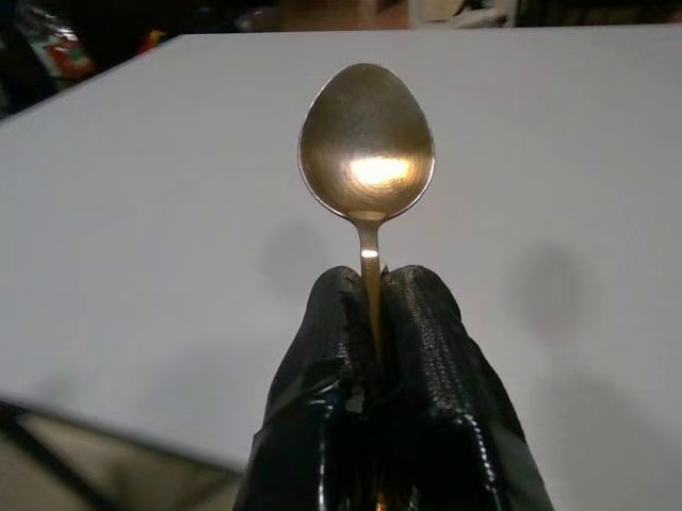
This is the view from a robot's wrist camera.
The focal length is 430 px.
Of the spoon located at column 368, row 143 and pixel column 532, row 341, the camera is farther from pixel column 532, row 341.
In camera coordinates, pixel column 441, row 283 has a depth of 9.0cm.
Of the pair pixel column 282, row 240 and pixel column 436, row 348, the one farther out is pixel column 282, row 240.
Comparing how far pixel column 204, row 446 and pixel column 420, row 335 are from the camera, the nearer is pixel column 420, row 335.
